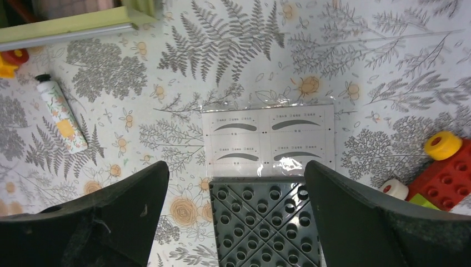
Prompt: With image rows numbered from the top starting at zero, is the row number of the white eyebrow stencil card seen at (264, 142) smaller than that of the red toy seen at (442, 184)?
Response: Yes

Prompt: Measuring sideways from the red toy, which edge of the frame, right or left, could a ruler reach only in the longest distance?
Response: Left

Prompt: If detections are sorted by top-left-origin y in ascending order, which comes first, the red toy or the white eyebrow stencil card seen at (264, 142)?
Response: The white eyebrow stencil card

Prompt: If only the left half of the picture were kept, would the red toy be cropped out?
Response: Yes

